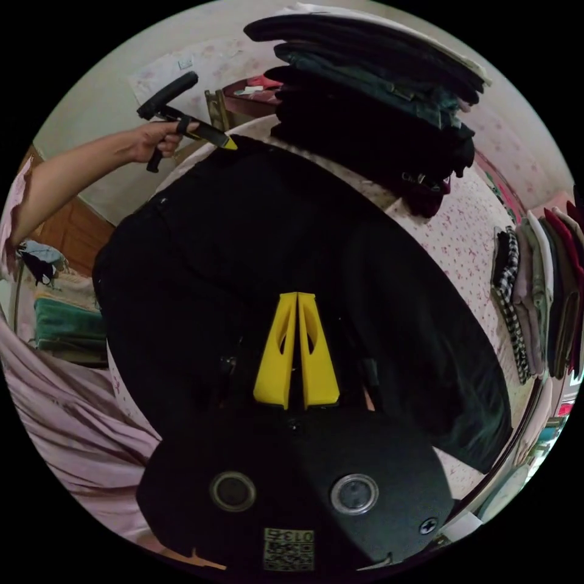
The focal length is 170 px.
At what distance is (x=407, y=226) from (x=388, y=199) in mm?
76

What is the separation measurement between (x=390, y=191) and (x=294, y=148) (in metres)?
0.277

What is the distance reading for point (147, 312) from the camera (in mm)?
229

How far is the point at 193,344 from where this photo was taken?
21.7 cm

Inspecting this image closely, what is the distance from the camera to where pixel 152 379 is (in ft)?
0.681

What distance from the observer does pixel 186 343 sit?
0.219 meters

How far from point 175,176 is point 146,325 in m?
0.424

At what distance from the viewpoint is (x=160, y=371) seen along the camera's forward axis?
0.210 meters

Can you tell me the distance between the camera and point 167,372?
20.9cm

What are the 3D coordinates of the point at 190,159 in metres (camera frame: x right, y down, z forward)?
(-0.305, -0.420, 0.368)

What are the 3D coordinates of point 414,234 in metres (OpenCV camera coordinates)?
(0.267, -0.134, 0.295)

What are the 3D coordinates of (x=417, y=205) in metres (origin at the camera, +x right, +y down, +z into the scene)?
(0.292, -0.210, 0.293)

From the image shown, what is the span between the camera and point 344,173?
333 mm

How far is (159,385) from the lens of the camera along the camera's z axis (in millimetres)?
204

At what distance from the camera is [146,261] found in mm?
243
